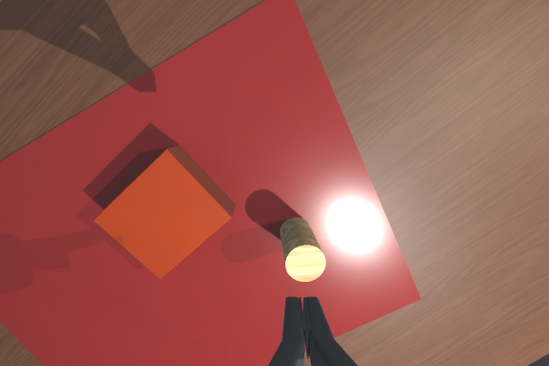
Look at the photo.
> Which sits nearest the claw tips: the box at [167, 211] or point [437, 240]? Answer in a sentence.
Between the box and point [437, 240], the end effector is closest to the box.
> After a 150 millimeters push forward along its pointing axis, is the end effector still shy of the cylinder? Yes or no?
No.
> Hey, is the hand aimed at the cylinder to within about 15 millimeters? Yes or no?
No.
